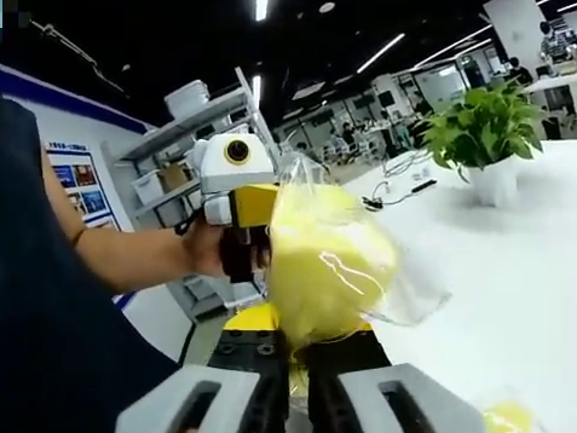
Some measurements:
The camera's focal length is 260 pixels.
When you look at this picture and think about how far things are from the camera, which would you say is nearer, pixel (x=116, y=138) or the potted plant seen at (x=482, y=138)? potted plant seen at (x=482, y=138)
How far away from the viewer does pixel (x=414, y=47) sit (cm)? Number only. 433.8
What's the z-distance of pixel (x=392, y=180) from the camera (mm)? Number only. 1230
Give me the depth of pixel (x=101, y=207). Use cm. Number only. 175.7
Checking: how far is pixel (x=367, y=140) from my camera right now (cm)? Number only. 542.8
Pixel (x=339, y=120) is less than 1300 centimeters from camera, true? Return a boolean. true
